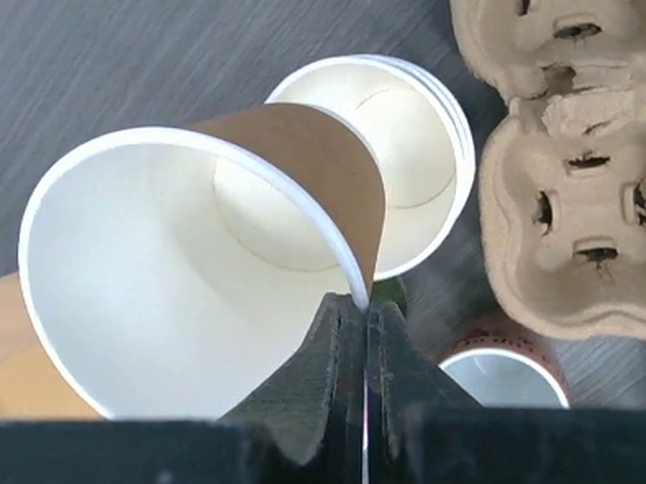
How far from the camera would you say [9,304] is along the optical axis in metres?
0.26

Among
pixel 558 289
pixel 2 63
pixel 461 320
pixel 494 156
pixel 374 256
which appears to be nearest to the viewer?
pixel 374 256

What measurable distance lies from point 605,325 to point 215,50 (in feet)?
0.87

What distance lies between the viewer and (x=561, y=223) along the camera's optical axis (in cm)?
30.3

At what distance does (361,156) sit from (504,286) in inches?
4.69

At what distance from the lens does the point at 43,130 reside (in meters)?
0.44

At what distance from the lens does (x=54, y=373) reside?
23.9cm

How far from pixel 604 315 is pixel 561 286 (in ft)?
0.10

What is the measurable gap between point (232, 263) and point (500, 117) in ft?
0.63

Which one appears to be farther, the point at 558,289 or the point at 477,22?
the point at 558,289

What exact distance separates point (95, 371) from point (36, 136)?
1.042 feet

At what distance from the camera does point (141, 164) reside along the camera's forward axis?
174mm

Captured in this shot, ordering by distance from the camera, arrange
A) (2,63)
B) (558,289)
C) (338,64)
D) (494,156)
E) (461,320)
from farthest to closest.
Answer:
(2,63) > (461,320) > (558,289) > (494,156) > (338,64)

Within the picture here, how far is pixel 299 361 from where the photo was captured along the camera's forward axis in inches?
3.97

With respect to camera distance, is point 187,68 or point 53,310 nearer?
point 53,310

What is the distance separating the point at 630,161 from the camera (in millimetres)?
291

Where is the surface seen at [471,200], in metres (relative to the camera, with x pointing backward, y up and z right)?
(-0.354, 0.023, 0.083)

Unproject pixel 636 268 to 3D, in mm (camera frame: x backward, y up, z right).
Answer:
(-293, -12, 148)

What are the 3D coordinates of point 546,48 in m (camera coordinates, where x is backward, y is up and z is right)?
(-0.285, 0.089, 0.103)

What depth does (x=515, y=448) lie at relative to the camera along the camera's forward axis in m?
0.03

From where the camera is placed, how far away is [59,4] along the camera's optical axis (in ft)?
1.35

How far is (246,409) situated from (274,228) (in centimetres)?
12.6

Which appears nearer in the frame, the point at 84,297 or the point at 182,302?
the point at 84,297
